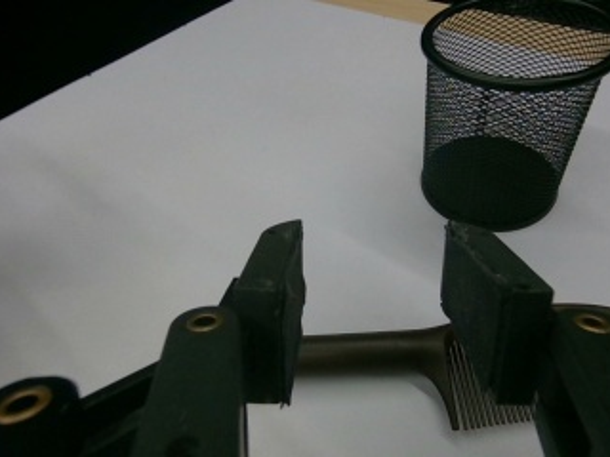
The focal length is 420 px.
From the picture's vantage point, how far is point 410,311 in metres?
0.210

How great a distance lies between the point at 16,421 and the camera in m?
0.055

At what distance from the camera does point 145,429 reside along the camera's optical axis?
0.050 m

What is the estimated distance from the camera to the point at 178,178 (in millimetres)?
314

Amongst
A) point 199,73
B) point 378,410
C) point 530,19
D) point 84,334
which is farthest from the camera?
point 199,73

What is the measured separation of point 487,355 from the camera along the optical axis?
74 millimetres

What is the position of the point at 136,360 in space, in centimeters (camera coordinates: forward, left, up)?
(22.1, 8.6, -6.8)

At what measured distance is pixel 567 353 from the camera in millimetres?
60

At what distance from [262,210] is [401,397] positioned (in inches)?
5.79

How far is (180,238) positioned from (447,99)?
0.181 meters

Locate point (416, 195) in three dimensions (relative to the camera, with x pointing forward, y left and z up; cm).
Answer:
(26.1, -7.2, 2.1)

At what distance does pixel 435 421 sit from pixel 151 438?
0.515 ft

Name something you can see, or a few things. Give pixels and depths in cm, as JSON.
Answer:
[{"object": "cup", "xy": [511, 134], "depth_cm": 18.2}, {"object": "comb", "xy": [368, 349], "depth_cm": 18.6}]

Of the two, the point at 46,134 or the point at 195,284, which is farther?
the point at 46,134

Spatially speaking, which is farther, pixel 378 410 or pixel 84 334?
pixel 84 334

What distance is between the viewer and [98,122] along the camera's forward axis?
386 millimetres

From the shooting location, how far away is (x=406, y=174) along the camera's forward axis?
275 millimetres

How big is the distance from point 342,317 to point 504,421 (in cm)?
8.7
